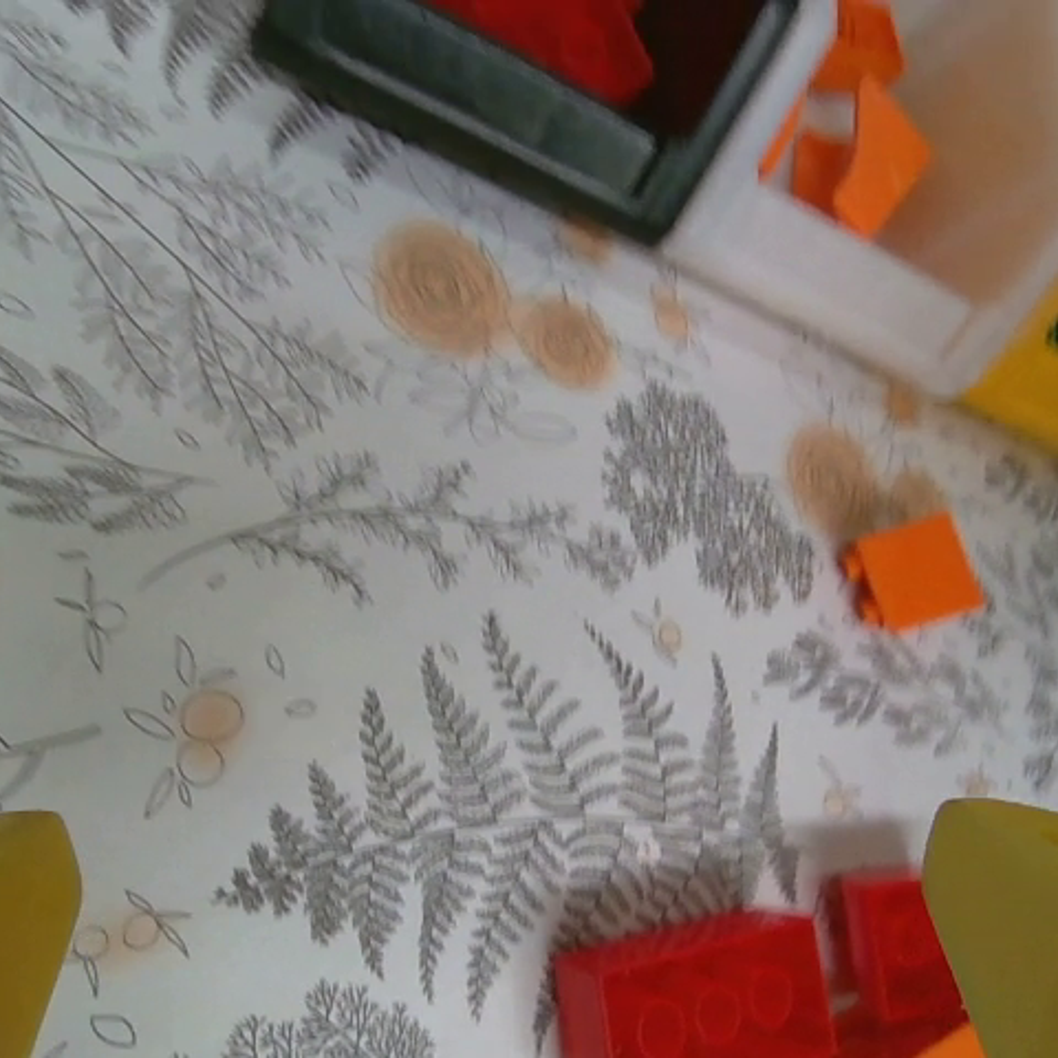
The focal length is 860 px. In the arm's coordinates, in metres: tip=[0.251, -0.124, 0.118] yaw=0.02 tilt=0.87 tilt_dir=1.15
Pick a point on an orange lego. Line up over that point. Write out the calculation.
Orange lego: pixel (909, 571)
Going straight down, the gripper lands at: (274, 829)
Error right in the image ~ 0.186 m
Error up in the image ~ 0.071 m
Image right, in the arm's axes = (cos(yaw), sin(yaw)) = (cos(0.02), sin(0.02)) = (1.000, 0.020)
Image up, in the arm's axes = (-sin(yaw), cos(yaw)) = (-0.020, 1.000)
Move = error right * image right + error up * image up = 0.186 * (1.000, 0.020) + 0.071 * (-0.020, 1.000) = (0.185, 0.075) m
Target = tip + move = (0.251, -0.124) + (0.185, 0.075) = (0.436, -0.049) m
Length of the move = sqrt(0.185**2 + 0.075**2) = 0.200 m
Lined up to begin with (within 0.02 m)? 0.200 >= 0.02, so no
